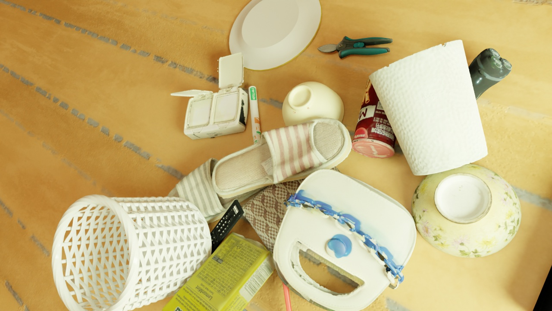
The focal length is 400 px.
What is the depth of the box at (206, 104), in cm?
83.7
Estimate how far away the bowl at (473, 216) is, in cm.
56.1
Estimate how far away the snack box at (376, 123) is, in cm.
66.0
